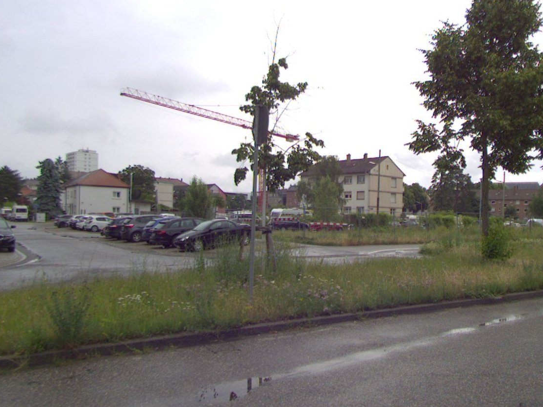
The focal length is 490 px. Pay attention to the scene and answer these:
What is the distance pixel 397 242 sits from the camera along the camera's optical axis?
2712 cm

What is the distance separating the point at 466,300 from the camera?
8689 millimetres

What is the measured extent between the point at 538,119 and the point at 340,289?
29.2 ft

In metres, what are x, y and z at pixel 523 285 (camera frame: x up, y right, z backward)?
(-1.69, 5.38, -10.00)

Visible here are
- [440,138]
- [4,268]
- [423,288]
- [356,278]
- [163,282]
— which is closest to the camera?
[163,282]

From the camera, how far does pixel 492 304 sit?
8910mm

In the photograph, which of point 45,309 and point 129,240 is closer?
point 45,309

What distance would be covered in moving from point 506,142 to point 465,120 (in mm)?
1569

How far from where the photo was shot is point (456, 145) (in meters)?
16.4

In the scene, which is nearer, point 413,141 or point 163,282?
point 163,282

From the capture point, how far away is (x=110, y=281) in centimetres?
837

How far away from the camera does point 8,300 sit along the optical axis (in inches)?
288

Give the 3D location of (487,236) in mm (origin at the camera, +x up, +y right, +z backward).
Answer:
(-1039, 7157, -15660)

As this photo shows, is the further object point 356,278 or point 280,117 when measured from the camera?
point 280,117

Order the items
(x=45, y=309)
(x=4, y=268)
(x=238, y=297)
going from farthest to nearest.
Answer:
(x=4, y=268), (x=238, y=297), (x=45, y=309)

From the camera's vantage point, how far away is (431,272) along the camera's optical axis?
33.9 ft

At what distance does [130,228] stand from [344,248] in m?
14.1

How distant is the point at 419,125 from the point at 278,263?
8991mm

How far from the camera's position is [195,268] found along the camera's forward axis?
990 cm

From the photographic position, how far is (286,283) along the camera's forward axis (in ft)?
26.8

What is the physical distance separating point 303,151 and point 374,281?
10.7 ft

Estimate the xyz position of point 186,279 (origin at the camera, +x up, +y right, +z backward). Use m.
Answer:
(-1.24, -1.43, -8.33)

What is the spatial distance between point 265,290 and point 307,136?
417cm
